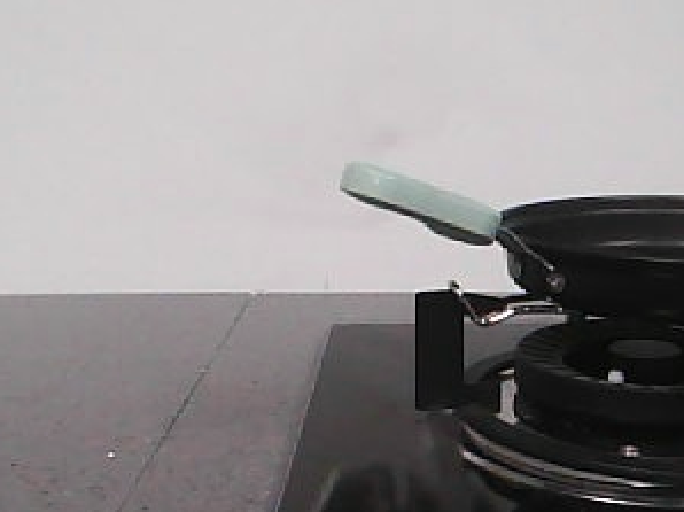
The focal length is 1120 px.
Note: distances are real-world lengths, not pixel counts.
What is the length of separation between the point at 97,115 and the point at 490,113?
252mm

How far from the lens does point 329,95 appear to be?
72.7 cm

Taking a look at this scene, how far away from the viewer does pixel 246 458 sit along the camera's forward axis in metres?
0.47

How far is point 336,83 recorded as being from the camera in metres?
0.73

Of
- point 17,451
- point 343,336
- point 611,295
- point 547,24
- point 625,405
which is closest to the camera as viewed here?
point 611,295

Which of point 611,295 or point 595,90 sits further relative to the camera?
point 595,90

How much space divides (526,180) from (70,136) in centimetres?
29.7

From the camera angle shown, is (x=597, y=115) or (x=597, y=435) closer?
(x=597, y=435)

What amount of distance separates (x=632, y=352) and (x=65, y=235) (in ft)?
1.45

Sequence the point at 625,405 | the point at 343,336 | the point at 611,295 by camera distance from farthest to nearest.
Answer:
1. the point at 343,336
2. the point at 625,405
3. the point at 611,295

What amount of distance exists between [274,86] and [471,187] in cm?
14.3

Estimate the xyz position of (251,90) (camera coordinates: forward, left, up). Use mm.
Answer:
(730, 58, 106)

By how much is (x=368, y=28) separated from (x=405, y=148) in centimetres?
7.9

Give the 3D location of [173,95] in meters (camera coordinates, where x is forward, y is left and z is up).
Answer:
(0.734, 0.107, 0.102)

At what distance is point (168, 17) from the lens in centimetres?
72.2

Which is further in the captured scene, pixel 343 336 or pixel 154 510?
pixel 343 336

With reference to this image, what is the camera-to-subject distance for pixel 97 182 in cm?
75.0

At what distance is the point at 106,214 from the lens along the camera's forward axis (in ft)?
2.48

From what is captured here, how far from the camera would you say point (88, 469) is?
1.529 ft

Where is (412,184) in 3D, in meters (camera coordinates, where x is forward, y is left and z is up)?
(0.386, -0.024, 0.024)

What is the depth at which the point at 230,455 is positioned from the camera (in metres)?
0.47

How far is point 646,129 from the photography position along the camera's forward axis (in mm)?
720

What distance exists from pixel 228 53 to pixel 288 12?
0.152 feet
